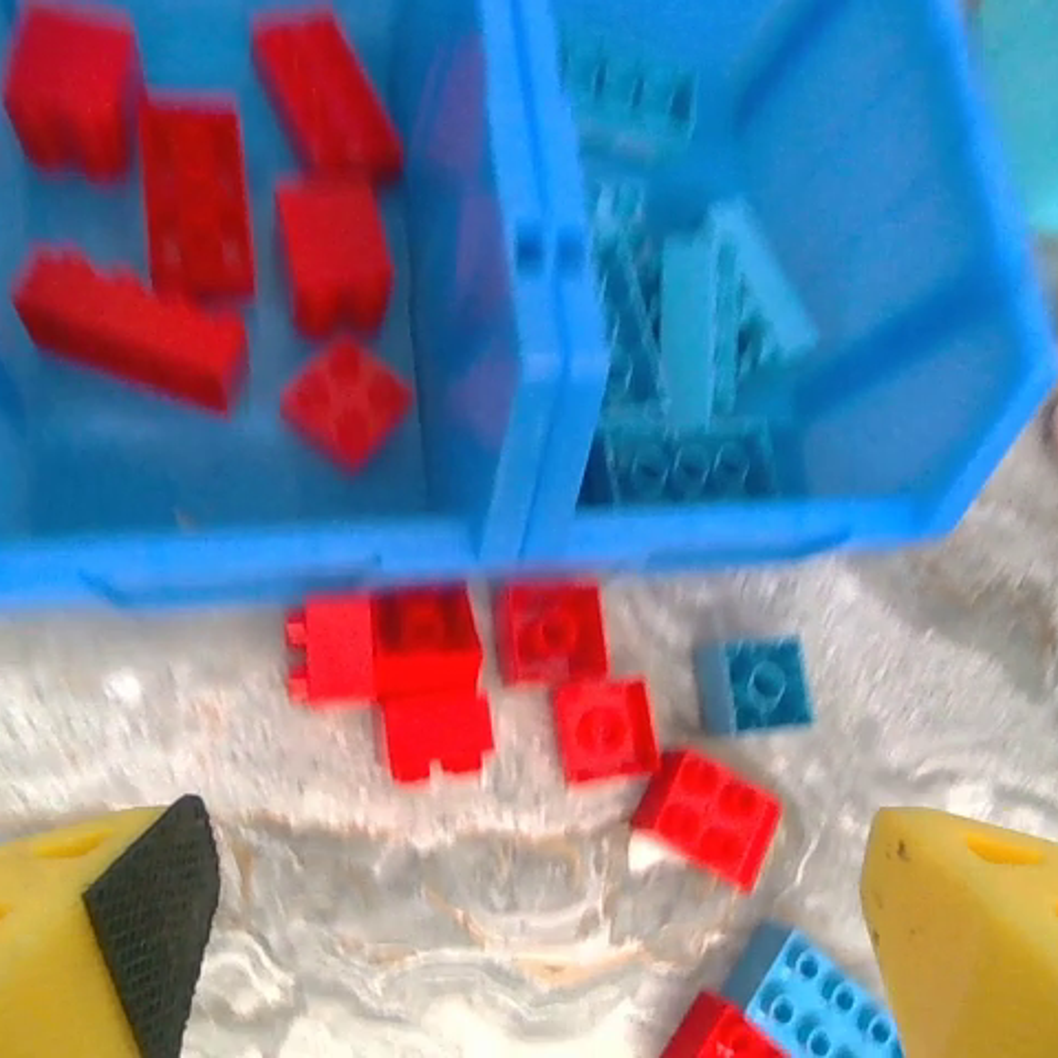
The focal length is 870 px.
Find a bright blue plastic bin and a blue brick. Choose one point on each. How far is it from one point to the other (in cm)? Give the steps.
Bright blue plastic bin: at (834, 115), depth: about 31.6 cm
Blue brick: at (752, 682), depth: about 30.1 cm
Difference in the image plane: about 20.8 cm
Depth difference = 31.6 - 30.1 = 1.5 cm
Straight-line distance = sqrt(difference in the image plane^2 + depth difference^2) = sqrt(20.8^2 + 1.5^2) = 20.9 cm
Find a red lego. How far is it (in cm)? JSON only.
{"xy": [100, 320], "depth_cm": 25.3}
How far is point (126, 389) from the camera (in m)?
0.28
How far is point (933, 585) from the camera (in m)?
0.35
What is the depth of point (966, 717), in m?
0.34
